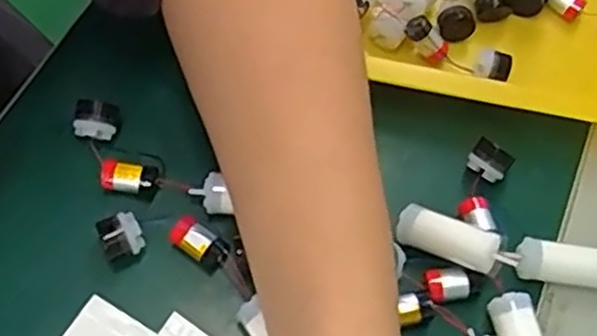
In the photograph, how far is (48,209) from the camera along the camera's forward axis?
1.195 feet

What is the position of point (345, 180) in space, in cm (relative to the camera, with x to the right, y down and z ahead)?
(1.9, 0.5, 28.4)

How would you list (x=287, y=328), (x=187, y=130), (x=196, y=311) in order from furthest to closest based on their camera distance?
1. (x=187, y=130)
2. (x=196, y=311)
3. (x=287, y=328)

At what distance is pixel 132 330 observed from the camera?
1.128 feet

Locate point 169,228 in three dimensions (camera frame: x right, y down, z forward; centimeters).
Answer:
(-6.4, 3.0, 36.3)

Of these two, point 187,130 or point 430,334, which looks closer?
point 430,334

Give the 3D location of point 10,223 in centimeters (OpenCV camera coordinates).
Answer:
(-14.0, 2.7, 35.9)

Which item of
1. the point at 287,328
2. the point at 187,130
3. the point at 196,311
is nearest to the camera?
the point at 287,328

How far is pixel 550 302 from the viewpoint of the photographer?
1.199 ft

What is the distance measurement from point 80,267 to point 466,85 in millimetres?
218

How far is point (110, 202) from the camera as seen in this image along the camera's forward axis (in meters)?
0.37

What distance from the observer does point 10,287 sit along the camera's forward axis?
349 mm

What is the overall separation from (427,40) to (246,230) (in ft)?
0.53

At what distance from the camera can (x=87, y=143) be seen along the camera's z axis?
37.7cm

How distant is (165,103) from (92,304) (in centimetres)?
11.0

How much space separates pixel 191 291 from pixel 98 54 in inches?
5.32

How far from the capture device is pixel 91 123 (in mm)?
371

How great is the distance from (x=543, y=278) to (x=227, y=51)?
0.644 ft

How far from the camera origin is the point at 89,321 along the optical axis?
1.131ft

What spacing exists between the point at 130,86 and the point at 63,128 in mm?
40

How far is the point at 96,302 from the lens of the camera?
34.7 centimetres

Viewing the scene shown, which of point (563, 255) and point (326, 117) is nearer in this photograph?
point (326, 117)

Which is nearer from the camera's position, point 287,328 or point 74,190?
point 287,328
